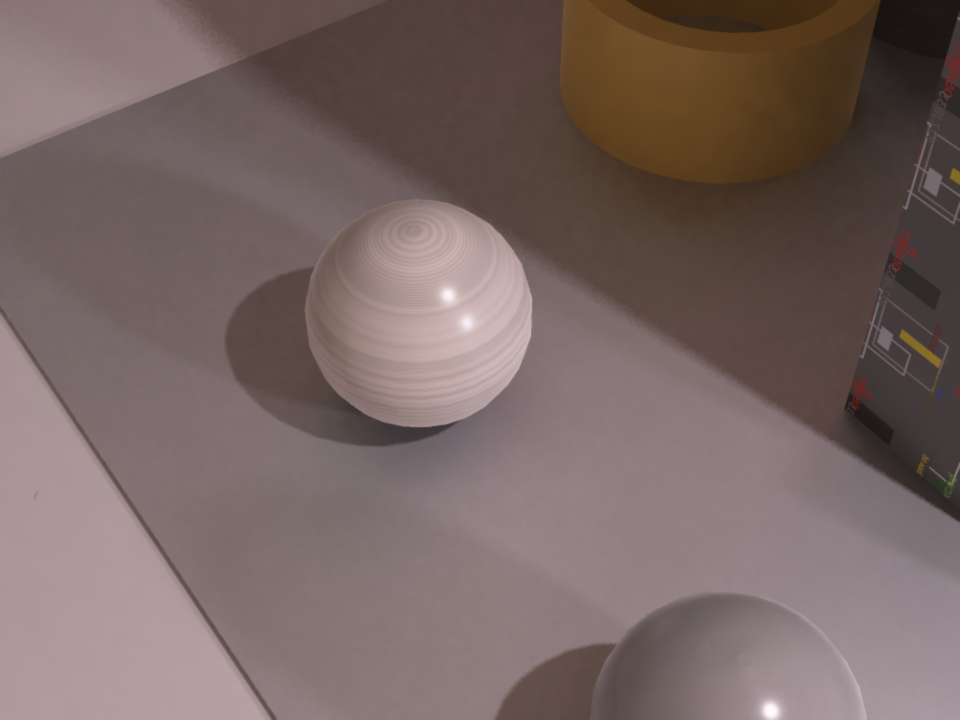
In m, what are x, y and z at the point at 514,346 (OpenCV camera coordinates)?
(0.008, -0.003, 0.349)

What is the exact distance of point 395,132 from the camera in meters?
0.452

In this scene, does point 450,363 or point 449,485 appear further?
point 449,485

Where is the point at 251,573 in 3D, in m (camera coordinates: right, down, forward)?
(-0.055, 0.051, 0.346)

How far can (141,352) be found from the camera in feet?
1.287

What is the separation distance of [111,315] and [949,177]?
224 mm

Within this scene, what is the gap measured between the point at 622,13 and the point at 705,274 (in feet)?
0.256

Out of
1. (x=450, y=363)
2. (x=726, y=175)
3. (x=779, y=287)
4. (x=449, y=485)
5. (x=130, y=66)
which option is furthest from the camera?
(x=130, y=66)

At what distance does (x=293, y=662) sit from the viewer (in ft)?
1.082

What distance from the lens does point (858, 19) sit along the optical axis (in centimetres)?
41.0

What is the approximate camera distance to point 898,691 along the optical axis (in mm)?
324

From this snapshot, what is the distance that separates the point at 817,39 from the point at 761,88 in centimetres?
2.0

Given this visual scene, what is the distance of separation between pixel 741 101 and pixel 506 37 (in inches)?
4.07

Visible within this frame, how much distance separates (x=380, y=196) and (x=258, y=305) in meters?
0.055

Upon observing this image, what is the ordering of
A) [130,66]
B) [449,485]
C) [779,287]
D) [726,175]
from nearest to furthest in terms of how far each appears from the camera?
[449,485]
[779,287]
[726,175]
[130,66]

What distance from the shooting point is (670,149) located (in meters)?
0.430

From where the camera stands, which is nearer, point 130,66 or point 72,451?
point 72,451

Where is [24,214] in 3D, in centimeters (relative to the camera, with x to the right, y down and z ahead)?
(-13.5, -4.3, 42.9)

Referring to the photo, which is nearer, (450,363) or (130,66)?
(450,363)

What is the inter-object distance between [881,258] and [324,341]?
0.169m

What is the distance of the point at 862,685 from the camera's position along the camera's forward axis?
1.066 ft

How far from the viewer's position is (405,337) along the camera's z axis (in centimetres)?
33.5

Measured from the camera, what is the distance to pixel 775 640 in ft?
0.892
